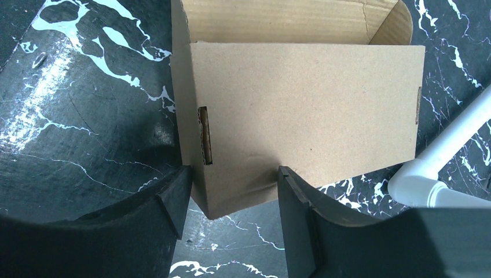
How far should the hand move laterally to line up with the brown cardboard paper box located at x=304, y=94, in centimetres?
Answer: 4.3 cm right or so.
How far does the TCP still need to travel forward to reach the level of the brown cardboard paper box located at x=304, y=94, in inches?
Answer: 1.3 in.
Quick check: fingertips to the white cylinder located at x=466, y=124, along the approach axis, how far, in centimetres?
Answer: About 11.7 cm.
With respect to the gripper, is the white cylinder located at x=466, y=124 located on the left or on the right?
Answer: I'd say right.
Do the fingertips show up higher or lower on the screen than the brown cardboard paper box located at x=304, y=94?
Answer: The fingertips are lower in the photo.
